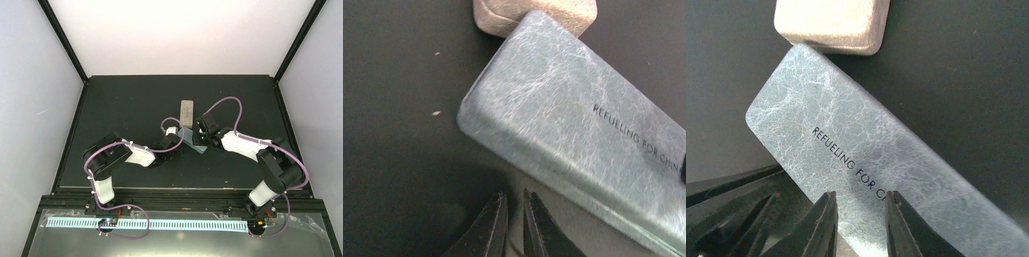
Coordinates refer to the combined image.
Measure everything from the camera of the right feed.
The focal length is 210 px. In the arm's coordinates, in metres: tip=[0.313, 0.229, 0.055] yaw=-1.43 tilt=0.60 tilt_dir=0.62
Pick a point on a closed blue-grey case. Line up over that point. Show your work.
Closed blue-grey case: at (846, 128)
Going straight down, the gripper lands at: (867, 196)
Offset right in the picture ≈ -0.010 m
Offset up in the picture ≈ 0.034 m
Picture right, in the arm's axes = (cos(yaw), sin(yaw)) = (cos(-1.43), sin(-1.43)) = (0.140, -0.990)
Picture up, in the arm's axes = (-sin(yaw), cos(yaw)) = (0.990, 0.140)
Move = offset right · picture right + offset up · picture up = -0.010 · (0.140, -0.990) + 0.034 · (0.990, 0.140) = (0.032, 0.015) m
New position = tip + move = (0.313, 0.229) + (0.032, 0.015) = (0.345, 0.244) m
Length of the move = √(0.032² + 0.015²) = 0.035 m
Lined up before the move (within 0.02 m)? 0.035 ≥ 0.02, so no
